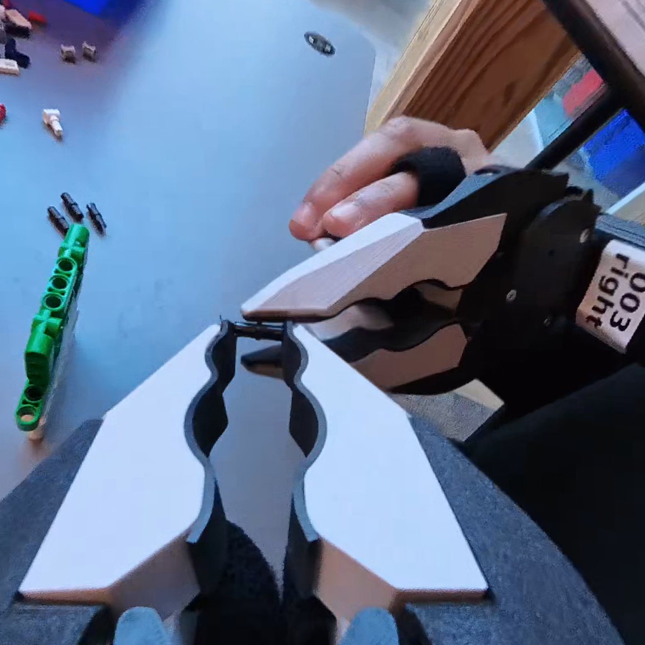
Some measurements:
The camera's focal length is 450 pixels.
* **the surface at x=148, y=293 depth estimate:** 24 centimetres
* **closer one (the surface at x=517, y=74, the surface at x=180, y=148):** The surface at x=180, y=148
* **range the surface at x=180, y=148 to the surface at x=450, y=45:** 53 centimetres
